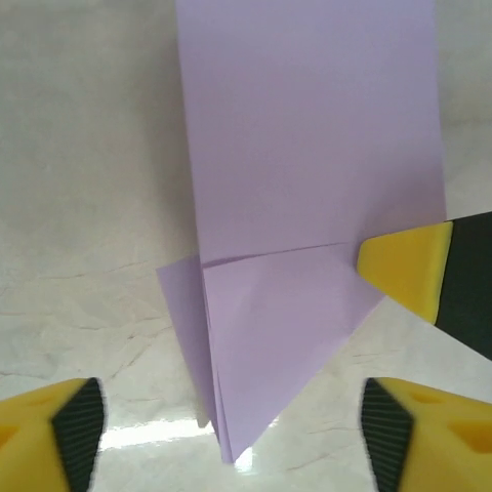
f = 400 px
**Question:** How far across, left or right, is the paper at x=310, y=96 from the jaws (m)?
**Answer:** About 0.032 m right, I think.

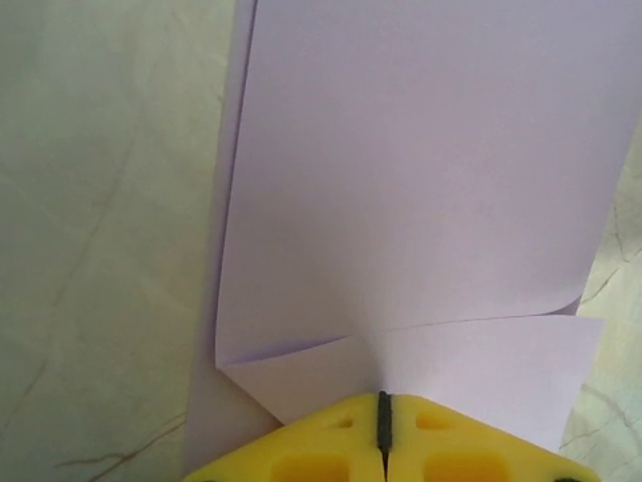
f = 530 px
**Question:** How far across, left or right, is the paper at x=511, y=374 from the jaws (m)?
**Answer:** About 0.031 m right, I think.

